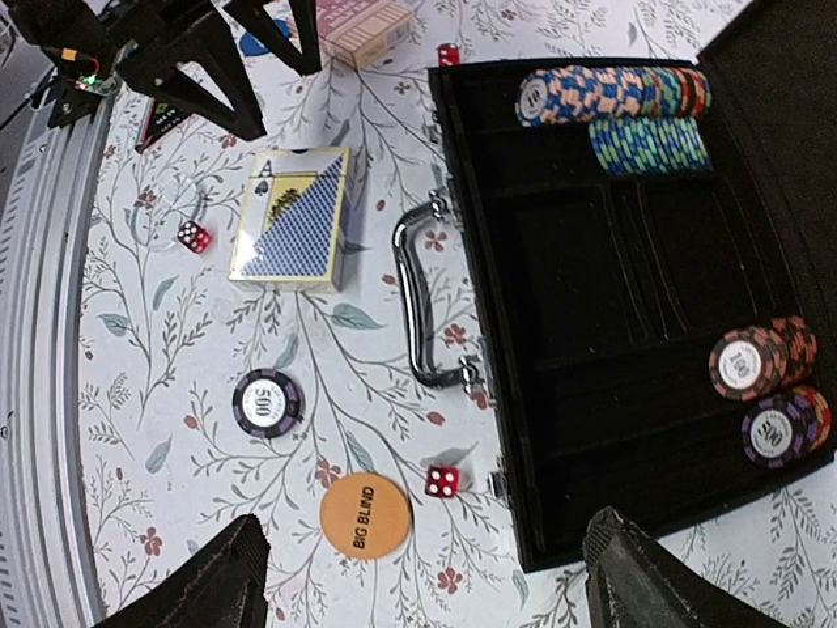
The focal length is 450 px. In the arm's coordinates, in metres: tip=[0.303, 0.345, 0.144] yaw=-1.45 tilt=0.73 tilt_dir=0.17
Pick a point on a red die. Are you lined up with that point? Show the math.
Red die: at (442, 478)
Going straight down, the gripper lands at: (438, 485)
Gap right in the image ≈ 0.002 m
Gap up in the image ≈ 0.004 m
Image right, in the arm's axes = (cos(yaw), sin(yaw)) = (cos(-1.45), sin(-1.45)) = (0.121, -0.993)
Image up, in the arm's axes = (-sin(yaw), cos(yaw)) = (0.993, 0.121)
Move = gap right * image right + gap up * image up = 0.002 * (0.121, -0.993) + 0.004 * (0.993, 0.121) = (0.004, -0.002) m
New position = tip + move = (0.303, 0.345) + (0.004, -0.002) = (0.307, 0.343) m
Distance to move = sqrt(0.004^2 + (-0.002)^2) = 0.004 m
Lined up (within 0.02 m)? 0.004 < 0.02, so yes
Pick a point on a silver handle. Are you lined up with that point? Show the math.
Silver handle: at (411, 280)
Going straight down, the gripper lands at: (438, 485)
Gap right in the image ≈ -0.011 m
Gap up in the image ≈ 0.110 m
Image right, in the arm's axes = (cos(yaw), sin(yaw)) = (cos(-1.45), sin(-1.45)) = (0.121, -0.993)
Image up, in the arm's axes = (-sin(yaw), cos(yaw)) = (0.993, 0.121)
Move = gap right * image right + gap up * image up = -0.011 * (0.121, -0.993) + 0.110 * (0.993, 0.121) = (0.108, 0.024) m
New position = tip + move = (0.303, 0.345) + (0.108, 0.024) = (0.411, 0.369) m
Distance to move = sqrt(0.108^2 + 0.024^2) = 0.111 m
Lined up (within 0.02 m)? 0.111 >= 0.02, so no
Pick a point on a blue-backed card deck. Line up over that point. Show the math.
Blue-backed card deck: at (289, 241)
Going straight down, the gripper lands at: (438, 485)
Gap right in the image ≈ -0.079 m
Gap up in the image ≈ 0.134 m
Image right, in the arm's axes = (cos(yaw), sin(yaw)) = (cos(-1.45), sin(-1.45)) = (0.121, -0.993)
Image up, in the arm's axes = (-sin(yaw), cos(yaw)) = (0.993, 0.121)
Move = gap right * image right + gap up * image up = -0.079 * (0.121, -0.993) + 0.134 * (0.993, 0.121) = (0.124, 0.095) m
New position = tip + move = (0.303, 0.345) + (0.124, 0.095) = (0.427, 0.440) m
Distance to move = sqrt(0.124^2 + 0.095^2) = 0.156 m
Already lined up (within 0.02 m)? 0.156 >= 0.02, so no
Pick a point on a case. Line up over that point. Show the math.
Case: at (611, 281)
Going straight down, the gripper lands at: (438, 485)
Gap right in the image ≈ 0.103 m
Gap up in the image ≈ 0.105 m
Image right, in the arm's axes = (cos(yaw), sin(yaw)) = (cos(-1.45), sin(-1.45)) = (0.121, -0.993)
Image up, in the arm's axes = (-sin(yaw), cos(yaw)) = (0.993, 0.121)
Move = gap right * image right + gap up * image up = 0.103 * (0.121, -0.993) + 0.105 * (0.993, 0.121) = (0.117, -0.090) m
New position = tip + move = (0.303, 0.345) + (0.117, -0.090) = (0.420, 0.255) m
Distance to move = sqrt(0.117^2 + (-0.090)^2) = 0.148 m
Already lined up (within 0.02 m)? 0.148 >= 0.02, so no
